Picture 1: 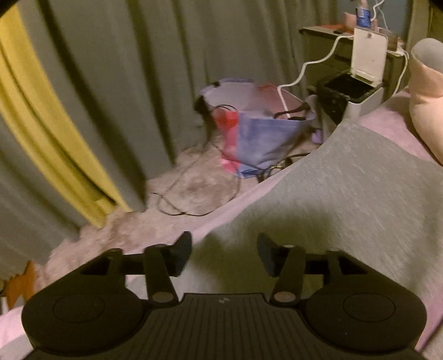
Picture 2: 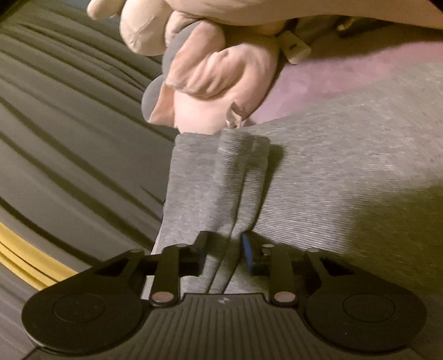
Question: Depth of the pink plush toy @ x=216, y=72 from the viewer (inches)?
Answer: 8.6 inches

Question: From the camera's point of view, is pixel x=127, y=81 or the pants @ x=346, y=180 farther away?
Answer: pixel x=127, y=81

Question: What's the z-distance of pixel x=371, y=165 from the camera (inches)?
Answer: 4.2 inches

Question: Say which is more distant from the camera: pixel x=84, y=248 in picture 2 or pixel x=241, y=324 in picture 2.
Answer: pixel x=84, y=248 in picture 2

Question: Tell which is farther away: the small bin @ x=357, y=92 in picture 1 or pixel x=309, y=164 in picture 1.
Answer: the small bin @ x=357, y=92 in picture 1

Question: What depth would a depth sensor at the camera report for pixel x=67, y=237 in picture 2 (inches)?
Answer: 30.0 inches

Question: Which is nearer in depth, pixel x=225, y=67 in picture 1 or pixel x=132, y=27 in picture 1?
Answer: pixel x=132, y=27 in picture 1

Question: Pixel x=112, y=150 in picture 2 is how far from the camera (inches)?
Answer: 36.6 inches

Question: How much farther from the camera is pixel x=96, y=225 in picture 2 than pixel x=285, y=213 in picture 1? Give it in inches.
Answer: 25.1 inches

